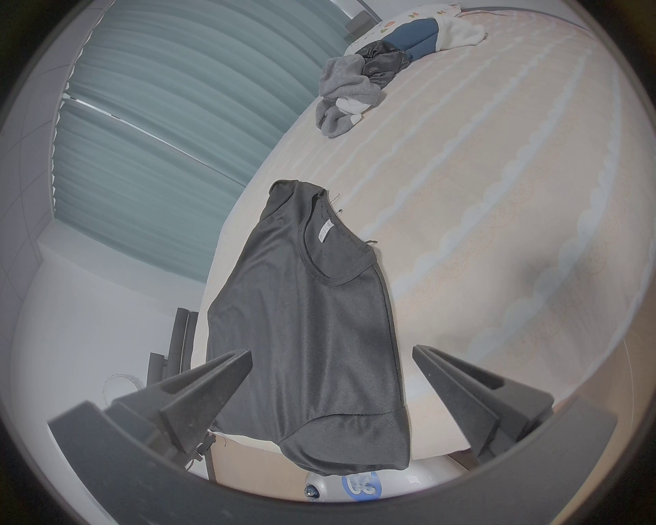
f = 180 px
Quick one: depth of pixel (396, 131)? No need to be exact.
It's about 0.22 m away.
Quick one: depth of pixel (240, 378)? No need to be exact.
It's about 0.08 m away.
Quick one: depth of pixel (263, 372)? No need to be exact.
It's about 0.24 m away.
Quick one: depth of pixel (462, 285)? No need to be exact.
It's about 0.11 m away.
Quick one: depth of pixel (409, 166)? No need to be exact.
It's about 0.18 m away.
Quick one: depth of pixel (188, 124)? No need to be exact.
It's about 0.95 m away.
